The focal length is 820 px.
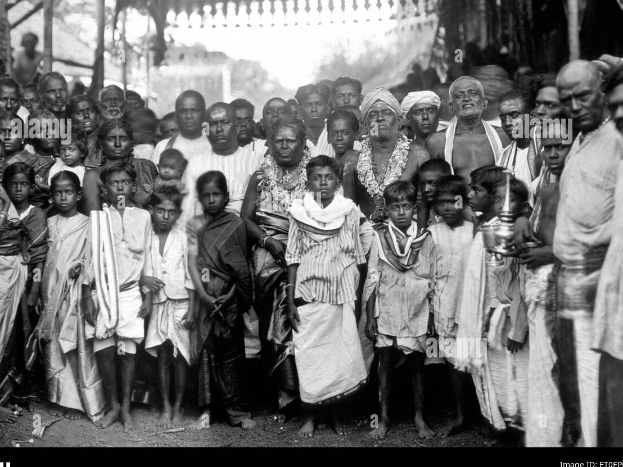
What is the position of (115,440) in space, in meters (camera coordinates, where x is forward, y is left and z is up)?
(5.11, 1.23, -1.30)

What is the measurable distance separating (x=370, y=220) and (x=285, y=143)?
735mm

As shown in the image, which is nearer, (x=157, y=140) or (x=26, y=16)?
(x=157, y=140)

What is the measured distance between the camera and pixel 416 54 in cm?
1031

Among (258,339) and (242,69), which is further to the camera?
(242,69)

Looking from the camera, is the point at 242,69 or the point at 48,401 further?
the point at 242,69

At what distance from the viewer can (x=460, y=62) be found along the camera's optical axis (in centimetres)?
811

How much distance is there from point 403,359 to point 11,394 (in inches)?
99.2

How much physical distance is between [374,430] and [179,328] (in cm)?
138

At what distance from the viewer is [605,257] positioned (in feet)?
14.9

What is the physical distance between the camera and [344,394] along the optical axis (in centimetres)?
504

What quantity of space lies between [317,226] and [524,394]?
1.58 meters

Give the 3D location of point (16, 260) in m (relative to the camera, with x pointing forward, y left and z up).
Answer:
(5.20, 1.89, -0.17)

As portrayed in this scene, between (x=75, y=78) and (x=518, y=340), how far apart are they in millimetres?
5298

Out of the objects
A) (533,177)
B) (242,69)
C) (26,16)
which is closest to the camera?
(533,177)

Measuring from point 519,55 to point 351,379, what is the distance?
4.21m

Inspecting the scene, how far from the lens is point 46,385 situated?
17.3ft

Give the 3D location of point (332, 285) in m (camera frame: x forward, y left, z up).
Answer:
(5.09, -0.13, -0.32)

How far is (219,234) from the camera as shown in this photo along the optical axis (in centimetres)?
525

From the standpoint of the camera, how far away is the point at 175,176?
544 centimetres

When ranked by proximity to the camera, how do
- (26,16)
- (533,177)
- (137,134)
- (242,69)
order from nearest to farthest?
(533,177), (137,134), (242,69), (26,16)

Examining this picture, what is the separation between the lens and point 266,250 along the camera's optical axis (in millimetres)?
5307

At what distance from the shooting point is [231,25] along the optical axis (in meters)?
7.40
